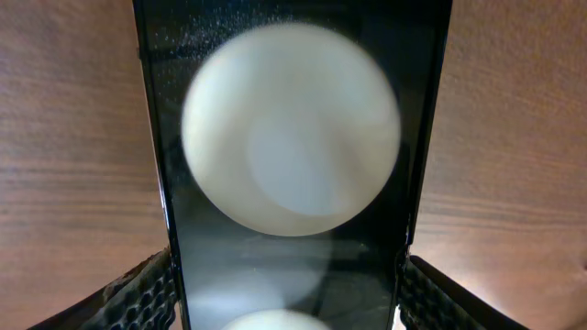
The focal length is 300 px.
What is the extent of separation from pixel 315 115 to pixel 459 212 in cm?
17.7

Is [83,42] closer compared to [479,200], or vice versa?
[83,42]

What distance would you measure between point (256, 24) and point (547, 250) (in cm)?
36.8

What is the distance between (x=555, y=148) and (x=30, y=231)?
291mm

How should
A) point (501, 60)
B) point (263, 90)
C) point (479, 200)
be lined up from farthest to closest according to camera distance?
point (479, 200)
point (501, 60)
point (263, 90)

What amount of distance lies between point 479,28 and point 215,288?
14.1 centimetres

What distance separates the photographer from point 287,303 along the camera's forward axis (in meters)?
0.094

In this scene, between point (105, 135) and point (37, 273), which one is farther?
point (37, 273)

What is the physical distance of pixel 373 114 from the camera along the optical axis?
78mm

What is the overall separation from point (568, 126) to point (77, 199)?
26.4 cm

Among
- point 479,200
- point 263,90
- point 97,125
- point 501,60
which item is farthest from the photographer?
point 479,200

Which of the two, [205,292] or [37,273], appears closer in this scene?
[205,292]

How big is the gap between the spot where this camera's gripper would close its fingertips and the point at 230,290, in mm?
20

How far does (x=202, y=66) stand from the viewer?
73 mm

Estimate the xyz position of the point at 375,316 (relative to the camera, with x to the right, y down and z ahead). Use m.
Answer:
(0.027, 0.050, 0.098)

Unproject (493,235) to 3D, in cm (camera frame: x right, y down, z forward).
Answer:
(16.5, 5.8, 24.3)

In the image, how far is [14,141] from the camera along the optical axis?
0.102 m

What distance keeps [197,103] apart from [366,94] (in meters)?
0.043

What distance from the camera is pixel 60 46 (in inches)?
3.51

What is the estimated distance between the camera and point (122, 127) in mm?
109

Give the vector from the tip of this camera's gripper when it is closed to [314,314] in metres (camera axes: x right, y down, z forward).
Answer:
(0.007, 0.015, 0.001)

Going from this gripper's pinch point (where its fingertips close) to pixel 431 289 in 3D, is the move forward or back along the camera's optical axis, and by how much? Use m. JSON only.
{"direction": "back", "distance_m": 0.018}

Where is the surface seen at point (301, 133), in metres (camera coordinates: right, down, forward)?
(0.002, -0.008, 0.077)

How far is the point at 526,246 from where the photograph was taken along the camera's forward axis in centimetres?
27.5

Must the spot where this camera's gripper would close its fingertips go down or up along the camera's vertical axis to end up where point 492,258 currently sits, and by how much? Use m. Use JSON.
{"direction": "down", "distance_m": 0.052}

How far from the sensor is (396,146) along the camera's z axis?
8.2cm

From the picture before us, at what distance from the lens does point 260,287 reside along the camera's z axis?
92 mm
